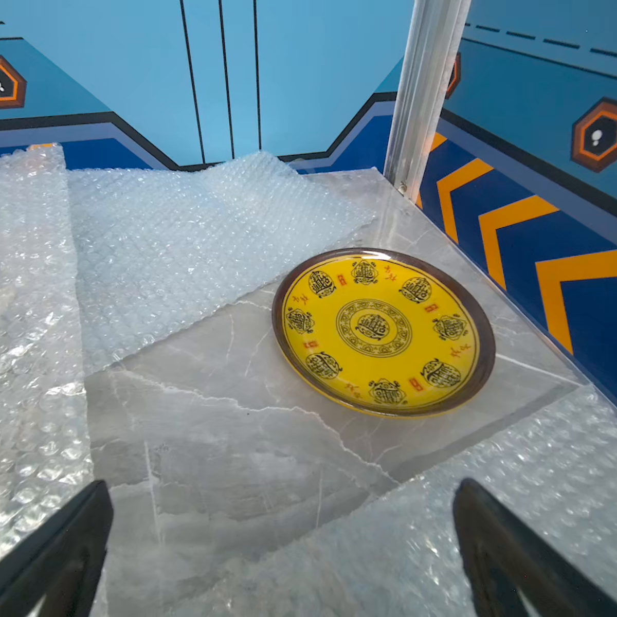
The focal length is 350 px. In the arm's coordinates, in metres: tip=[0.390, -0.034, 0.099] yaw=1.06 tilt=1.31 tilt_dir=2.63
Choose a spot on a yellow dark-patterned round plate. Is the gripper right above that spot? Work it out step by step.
Yellow dark-patterned round plate: pixel (382, 330)
Where the gripper would land: (284, 583)
Gap right in the picture ~ 0.072 m
Gap up in the picture ~ 0.144 m
Picture right, in the arm's axes = (cos(yaw), sin(yaw)) = (cos(1.06), sin(1.06)) = (0.489, 0.872)
Picture up, in the arm's axes = (-sin(yaw), cos(yaw)) = (-0.872, 0.489)
Move = gap right * picture right + gap up * picture up = 0.072 * (0.489, 0.872) + 0.144 * (-0.872, 0.489) = (-0.090, 0.133) m
Target = tip + move = (0.390, -0.034) + (-0.090, 0.133) = (0.300, 0.099) m
Distance to move = sqrt((-0.090)**2 + 0.133**2) = 0.161 m
Lined up (within 0.02 m)? 0.161 >= 0.02, so no
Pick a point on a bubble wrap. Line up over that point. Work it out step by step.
Bubble wrap: pixel (184, 240)
Where the gripper would land: (284, 583)
Gap right in the picture ~ -0.089 m
Gap up in the picture ~ 0.221 m
Picture right, in the arm's axes = (cos(yaw), sin(yaw)) = (cos(1.06), sin(1.06)) = (0.489, 0.872)
Picture up, in the arm's axes = (-sin(yaw), cos(yaw)) = (-0.872, 0.489)
Move = gap right * picture right + gap up * picture up = -0.089 * (0.489, 0.872) + 0.221 * (-0.872, 0.489) = (-0.236, 0.030) m
Target = tip + move = (0.390, -0.034) + (-0.236, 0.030) = (0.154, -0.004) m
Distance to move = sqrt((-0.236)**2 + 0.030**2) = 0.238 m
Already lined up (within 0.02 m)? 0.238 >= 0.02, so no
